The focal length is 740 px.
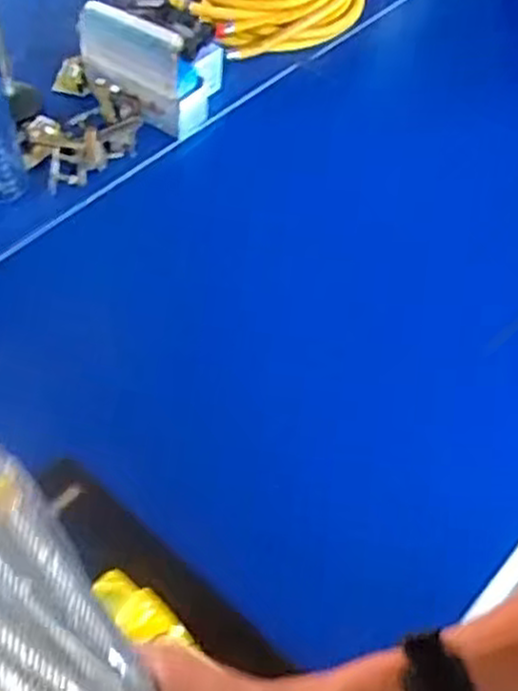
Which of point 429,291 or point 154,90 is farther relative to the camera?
point 429,291

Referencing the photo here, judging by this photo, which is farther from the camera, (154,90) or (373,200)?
(373,200)

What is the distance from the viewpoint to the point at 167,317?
130.9 cm

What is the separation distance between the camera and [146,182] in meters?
1.176

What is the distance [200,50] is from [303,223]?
35.2 centimetres

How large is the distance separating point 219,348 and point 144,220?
0.955 ft

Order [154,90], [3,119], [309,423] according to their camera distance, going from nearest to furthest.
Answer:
[3,119] < [154,90] < [309,423]

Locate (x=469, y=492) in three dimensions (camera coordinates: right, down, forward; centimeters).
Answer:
(41.2, 28.8, 144.3)

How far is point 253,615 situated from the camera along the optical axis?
1367 mm

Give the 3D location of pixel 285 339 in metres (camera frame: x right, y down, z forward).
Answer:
(0.050, -0.011, 1.419)

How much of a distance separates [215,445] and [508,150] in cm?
75.2

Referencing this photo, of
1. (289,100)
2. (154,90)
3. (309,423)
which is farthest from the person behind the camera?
(309,423)

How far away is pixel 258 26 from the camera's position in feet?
4.396

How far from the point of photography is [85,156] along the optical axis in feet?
3.708

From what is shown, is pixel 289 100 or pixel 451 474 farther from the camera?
pixel 451 474

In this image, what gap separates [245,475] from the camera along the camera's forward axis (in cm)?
141.1

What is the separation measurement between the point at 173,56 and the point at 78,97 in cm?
23.6

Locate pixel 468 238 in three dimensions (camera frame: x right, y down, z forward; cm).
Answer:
(39.8, -20.2, 140.9)

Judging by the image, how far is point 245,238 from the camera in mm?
1354

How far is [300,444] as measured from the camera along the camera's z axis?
4.778ft

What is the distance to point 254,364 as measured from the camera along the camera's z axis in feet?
4.635

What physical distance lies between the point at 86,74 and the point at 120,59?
0.138 meters

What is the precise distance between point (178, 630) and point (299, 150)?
2.952 ft
